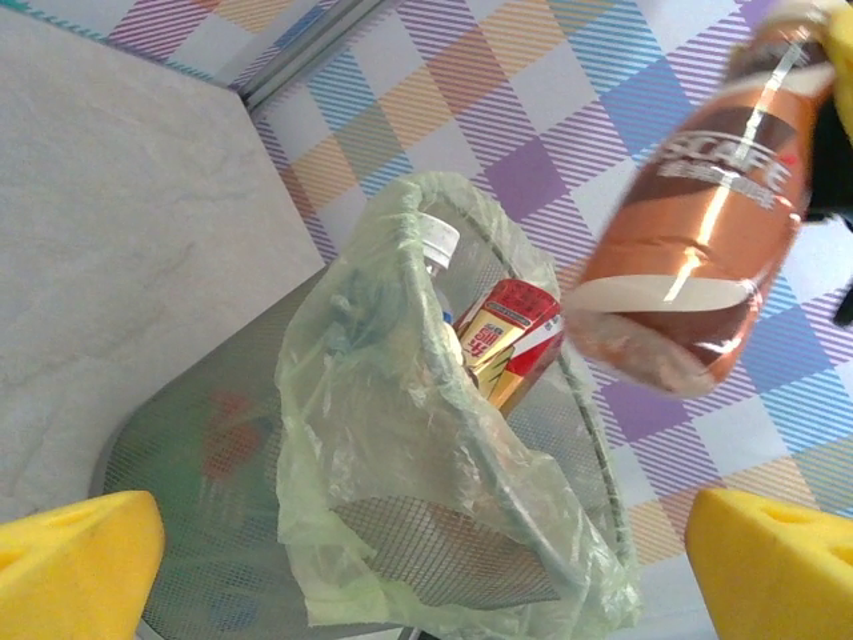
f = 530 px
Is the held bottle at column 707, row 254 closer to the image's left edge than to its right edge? No.
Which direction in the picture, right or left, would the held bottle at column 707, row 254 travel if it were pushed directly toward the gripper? Left.
